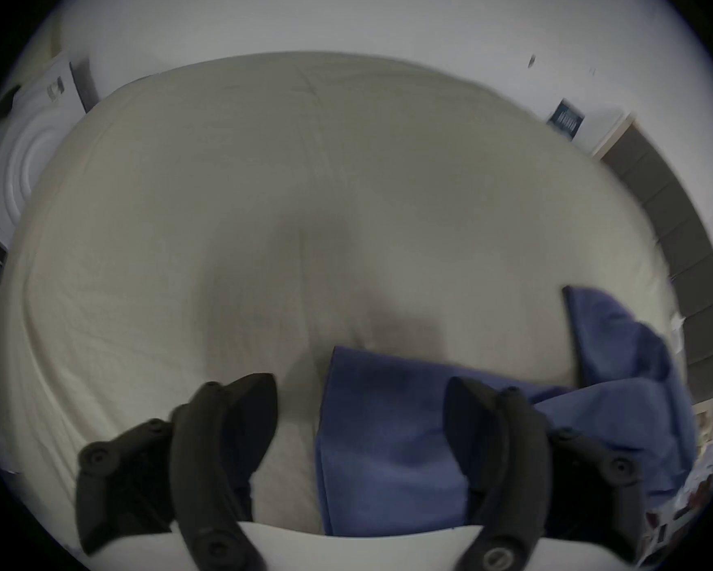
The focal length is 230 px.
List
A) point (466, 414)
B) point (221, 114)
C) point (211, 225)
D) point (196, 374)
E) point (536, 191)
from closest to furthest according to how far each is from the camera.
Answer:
point (466, 414)
point (196, 374)
point (211, 225)
point (221, 114)
point (536, 191)

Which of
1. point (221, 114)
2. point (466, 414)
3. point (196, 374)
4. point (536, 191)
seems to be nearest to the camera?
point (466, 414)

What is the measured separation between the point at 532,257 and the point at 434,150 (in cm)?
15.1

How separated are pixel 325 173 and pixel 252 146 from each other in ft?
0.270

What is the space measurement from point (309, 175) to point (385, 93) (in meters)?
0.240

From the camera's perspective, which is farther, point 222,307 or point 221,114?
point 221,114

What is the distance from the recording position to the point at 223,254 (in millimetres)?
133

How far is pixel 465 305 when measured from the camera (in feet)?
0.477

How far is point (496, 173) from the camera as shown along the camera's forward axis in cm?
22.3

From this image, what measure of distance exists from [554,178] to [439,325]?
0.377 meters

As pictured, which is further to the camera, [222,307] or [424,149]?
[424,149]

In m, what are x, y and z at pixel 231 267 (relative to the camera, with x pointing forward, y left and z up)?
(0.131, 0.078, 0.011)

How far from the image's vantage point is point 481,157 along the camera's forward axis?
23.1 cm

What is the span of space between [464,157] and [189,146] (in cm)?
30.5

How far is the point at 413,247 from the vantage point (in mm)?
157

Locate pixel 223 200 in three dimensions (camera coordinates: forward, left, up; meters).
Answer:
(0.149, 0.101, 0.063)

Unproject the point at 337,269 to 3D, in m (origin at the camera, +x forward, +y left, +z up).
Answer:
(0.141, 0.012, 0.010)

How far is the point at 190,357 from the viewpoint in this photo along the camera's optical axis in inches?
4.21

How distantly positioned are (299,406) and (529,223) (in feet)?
0.877

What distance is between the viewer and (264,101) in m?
0.217

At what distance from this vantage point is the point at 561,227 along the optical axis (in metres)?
0.211

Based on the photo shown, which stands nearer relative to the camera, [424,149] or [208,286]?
[208,286]

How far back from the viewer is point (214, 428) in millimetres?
54
